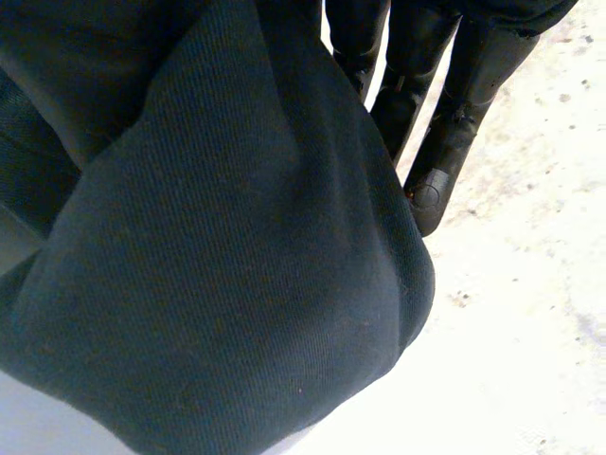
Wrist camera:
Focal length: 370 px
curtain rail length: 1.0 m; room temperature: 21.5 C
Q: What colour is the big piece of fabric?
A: The fabric is a very dark navy, close to black.
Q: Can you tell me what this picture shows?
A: It shows a close-up of dark, finely ribbed fabric beside some black robotic fingers, above a pale, speckled surface.
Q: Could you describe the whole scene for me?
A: Dark cloth with fine ribbing fills much of the left and centre of the view, bunched into soft folds. Shiny black jointed fingers reach down from the top, partly hidden by the cloth. Behind them on the right is a bright, whitish surface with brownish speckles.
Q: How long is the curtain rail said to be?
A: The curtain rail is given as 1.0 m long.
Q: From where this photo was taken, how far away is the spot at pixel [582, 257]? Use a full sentence.
A: From the viewpoint of this photo, the spot at pixel [582, 257] is 0.464 m away.
